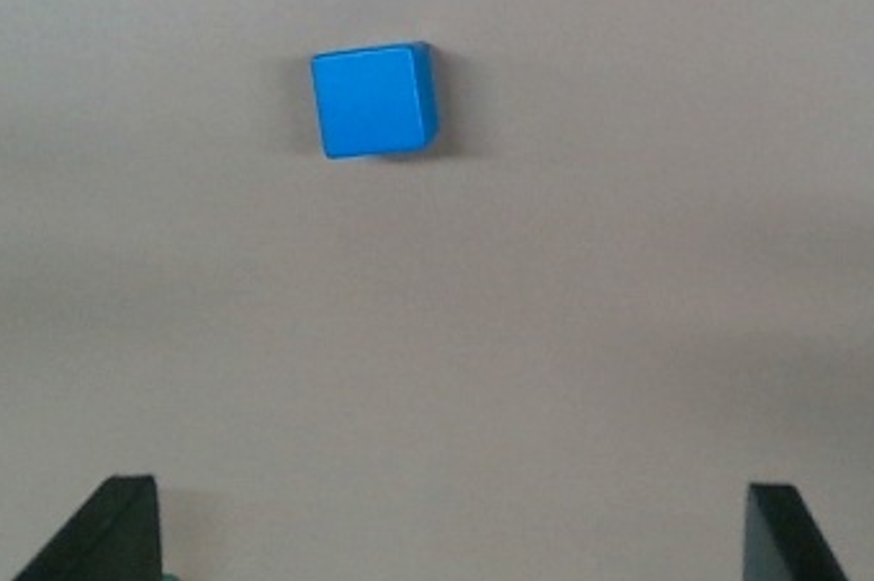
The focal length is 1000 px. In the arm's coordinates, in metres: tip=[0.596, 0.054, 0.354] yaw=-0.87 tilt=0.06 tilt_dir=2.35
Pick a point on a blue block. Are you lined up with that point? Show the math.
Blue block: pixel (376, 91)
Where the gripper would land: (540, 177)
Error right in the image ≈ -0.074 m
Error up in the image ≈ 0.049 m
Image right, in the arm's axes = (cos(yaw), sin(yaw)) = (cos(-0.87), sin(-0.87)) = (0.645, -0.764)
Image up, in the arm's axes = (-sin(yaw), cos(yaw)) = (0.764, 0.645)
Move = error right · image right + error up · image up = -0.074 · (0.645, -0.764) + 0.049 · (0.764, 0.645) = (-0.010, 0.088) m
Goal = tip + move = (0.596, 0.054) + (-0.010, 0.088) = (0.586, 0.142) m
Distance to move = √((-0.010)² + 0.088²) = 0.089 m
Lined up (within 0.02 m)? 0.089 ≥ 0.02, so no
